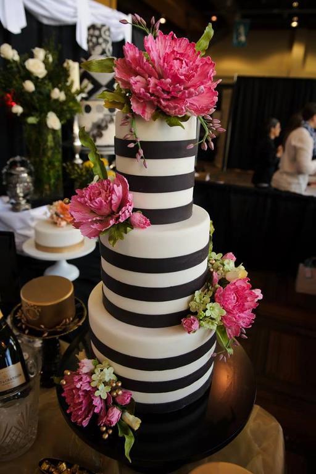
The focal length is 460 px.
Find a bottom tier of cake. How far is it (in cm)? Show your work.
Pixel: (152, 359)
Endpoints: (89, 322), (207, 389)
Size in pixels = sqrt((207 - 89)^2 + (389 - 322)^2) = 136 px
True size ≈ 26.6 cm
Distance from the camera = focal length * true size / size in pixels = 460 * 26.6 / 136 = 90.0 cm
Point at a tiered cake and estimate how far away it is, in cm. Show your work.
Pixel: (155, 275)
Endpoints: (153, 411), (160, 120)
Size in pixels = sqrt((160 - 153)^2 + (411 - 120)^2) = 291 px
True size ≈ 56.0 cm
Distance from the camera = focal length * true size / size in pixels = 460 * 56.0 / 291 = 88.5 cm
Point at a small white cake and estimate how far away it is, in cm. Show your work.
Pixel: (57, 237)
Endpoints: (35, 233), (83, 242)
Size in pixels = sqrt((83 - 35)^2 + (242 - 233)^2) = 49 px
True size ≈ 17.5 cm
Distance from the camera = focal length * true size / size in pixels = 460 * 17.5 / 49 = 164.3 cm
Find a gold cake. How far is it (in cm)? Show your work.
Pixel: (48, 301)
Endpoints: (22, 307), (74, 295)
Size in pixels = sqrt((74 - 22)^2 + (307 - 295)^2) = 53 px
True size ≈ 12.3 cm
Distance from the camera = focal length * true size / size in pixels = 460 * 12.3 / 53 = 106.8 cm
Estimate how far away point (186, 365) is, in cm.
92.6
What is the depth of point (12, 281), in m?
1.455
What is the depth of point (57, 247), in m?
1.663
